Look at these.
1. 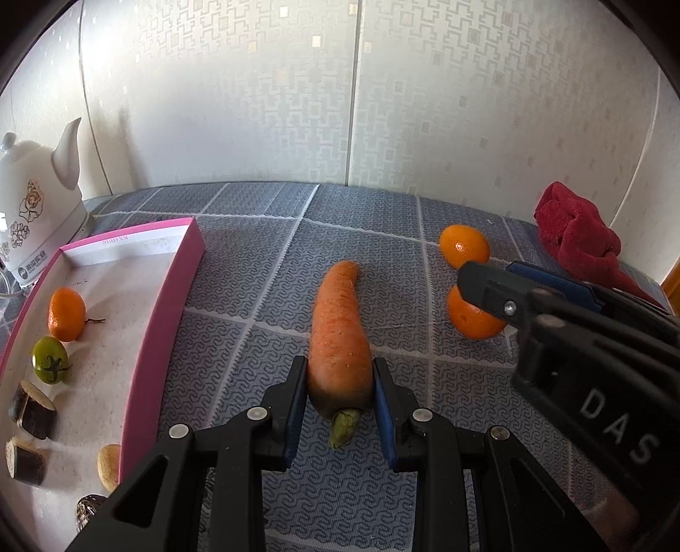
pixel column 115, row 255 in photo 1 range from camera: 17.1 cm
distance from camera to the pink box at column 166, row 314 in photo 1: 12.4 cm
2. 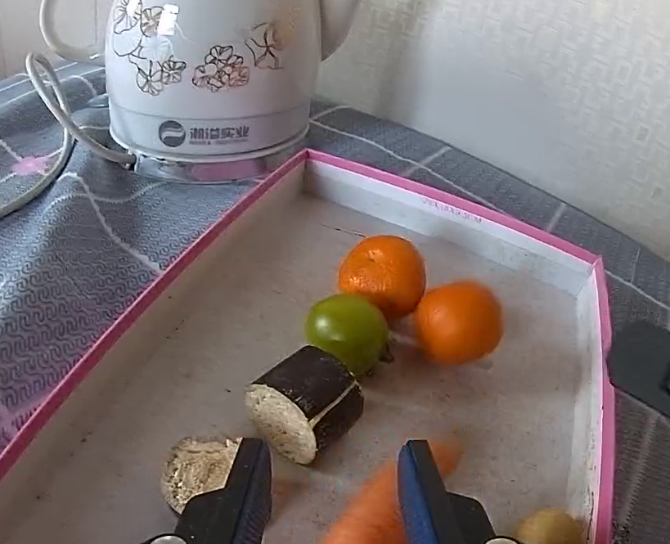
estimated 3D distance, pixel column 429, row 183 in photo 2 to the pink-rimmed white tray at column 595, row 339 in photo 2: 17.0 cm
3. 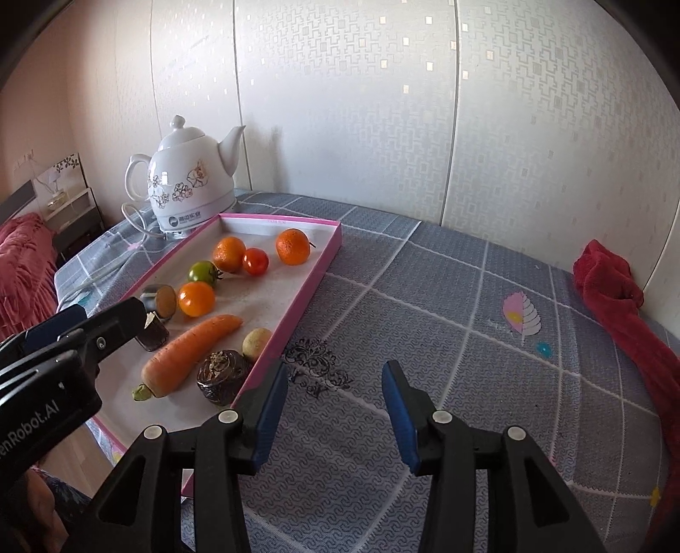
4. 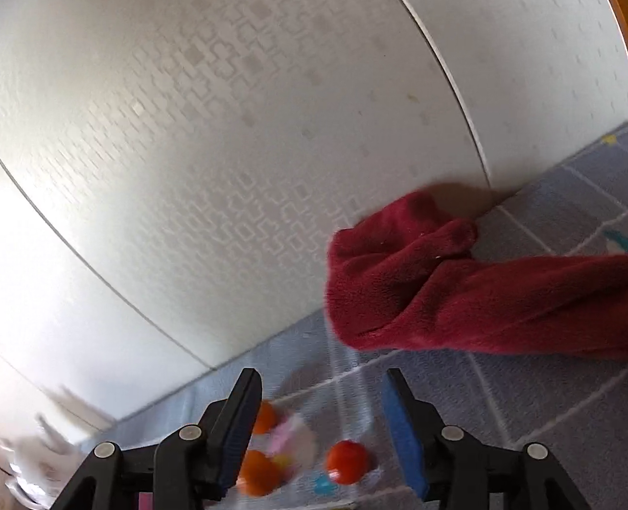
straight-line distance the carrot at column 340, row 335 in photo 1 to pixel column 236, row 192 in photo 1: 21.4 cm
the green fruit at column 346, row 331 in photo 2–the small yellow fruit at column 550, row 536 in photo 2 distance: 10.7 cm
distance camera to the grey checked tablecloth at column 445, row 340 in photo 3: 20.4 cm
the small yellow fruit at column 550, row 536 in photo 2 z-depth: 14.0 cm
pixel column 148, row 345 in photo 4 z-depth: 32.9 cm
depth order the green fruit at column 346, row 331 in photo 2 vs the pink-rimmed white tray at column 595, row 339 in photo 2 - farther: The pink-rimmed white tray
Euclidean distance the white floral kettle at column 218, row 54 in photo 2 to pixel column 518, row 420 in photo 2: 24.7 cm
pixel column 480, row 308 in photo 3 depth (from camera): 23.0 cm
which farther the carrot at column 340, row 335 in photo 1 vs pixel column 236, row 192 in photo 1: Pixel column 236, row 192 in photo 1
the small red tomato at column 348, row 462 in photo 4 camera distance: 14.9 cm
